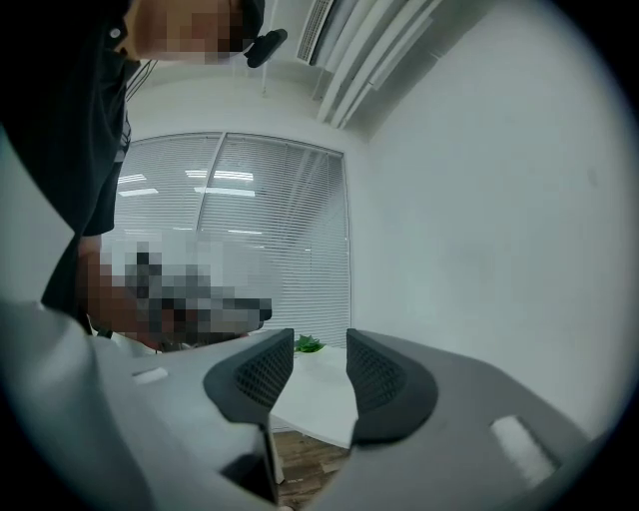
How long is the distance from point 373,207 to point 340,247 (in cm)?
50.8

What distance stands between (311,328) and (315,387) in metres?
0.524

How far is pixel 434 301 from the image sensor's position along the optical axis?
2.495 ft

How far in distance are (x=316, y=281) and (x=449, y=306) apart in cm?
85.7

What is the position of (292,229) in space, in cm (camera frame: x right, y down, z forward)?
(-20.0, -17.8, 106.0)

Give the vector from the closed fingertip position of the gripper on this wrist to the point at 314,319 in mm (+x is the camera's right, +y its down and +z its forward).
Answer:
(-36, 416, 918)

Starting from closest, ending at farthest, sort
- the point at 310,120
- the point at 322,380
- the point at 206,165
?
1. the point at 322,380
2. the point at 206,165
3. the point at 310,120

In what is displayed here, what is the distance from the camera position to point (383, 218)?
48.27 inches

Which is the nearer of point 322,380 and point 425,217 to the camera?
point 322,380

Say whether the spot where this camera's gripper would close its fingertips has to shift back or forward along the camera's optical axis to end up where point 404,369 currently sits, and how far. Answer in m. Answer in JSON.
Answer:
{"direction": "back", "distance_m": 0.056}

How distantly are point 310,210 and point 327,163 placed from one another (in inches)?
20.57

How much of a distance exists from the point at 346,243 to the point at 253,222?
0.715 metres

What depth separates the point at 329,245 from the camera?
114.2cm

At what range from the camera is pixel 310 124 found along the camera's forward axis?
1.253 m

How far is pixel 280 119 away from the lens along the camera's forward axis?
3.775 feet

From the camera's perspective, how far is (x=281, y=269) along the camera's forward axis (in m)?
0.998

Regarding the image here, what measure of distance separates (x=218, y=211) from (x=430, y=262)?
1425mm

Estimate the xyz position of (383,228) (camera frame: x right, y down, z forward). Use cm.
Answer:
(54.4, -22.2, 122.5)

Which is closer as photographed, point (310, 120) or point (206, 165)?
point (206, 165)

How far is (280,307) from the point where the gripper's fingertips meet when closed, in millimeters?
945

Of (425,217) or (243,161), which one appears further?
(243,161)

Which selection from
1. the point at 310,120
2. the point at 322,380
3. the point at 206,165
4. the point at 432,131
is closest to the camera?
the point at 322,380

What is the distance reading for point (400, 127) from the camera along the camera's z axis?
3.236 feet

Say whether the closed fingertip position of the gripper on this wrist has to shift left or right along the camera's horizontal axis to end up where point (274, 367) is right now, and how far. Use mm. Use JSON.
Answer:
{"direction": "left", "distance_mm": 21}

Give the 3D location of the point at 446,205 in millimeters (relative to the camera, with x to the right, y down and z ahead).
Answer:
(739, -286, 710)

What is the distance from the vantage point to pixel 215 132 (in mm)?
924

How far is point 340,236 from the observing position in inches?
46.57
